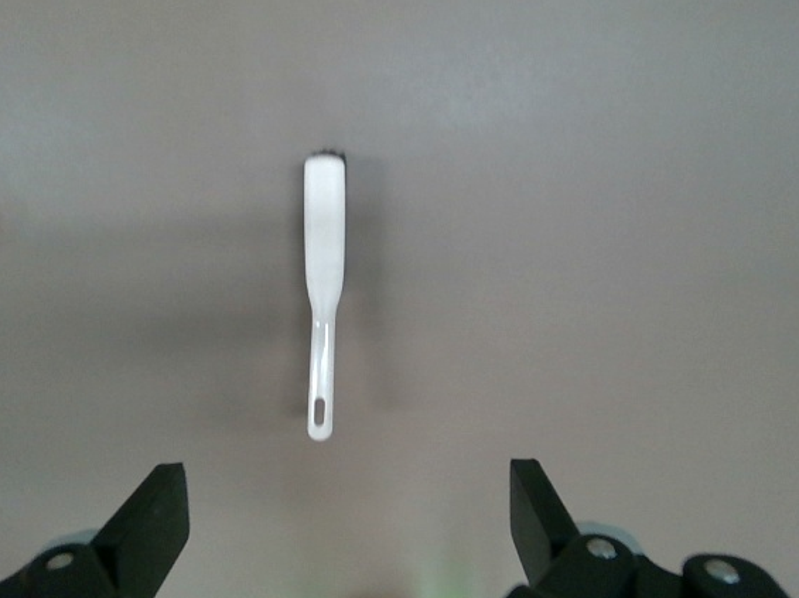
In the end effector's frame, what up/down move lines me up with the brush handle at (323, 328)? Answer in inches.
Move the gripper 1.8 inches down.
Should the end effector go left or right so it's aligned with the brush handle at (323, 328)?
My answer: left.
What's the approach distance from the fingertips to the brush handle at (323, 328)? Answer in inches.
15.6 inches in the pointing direction.
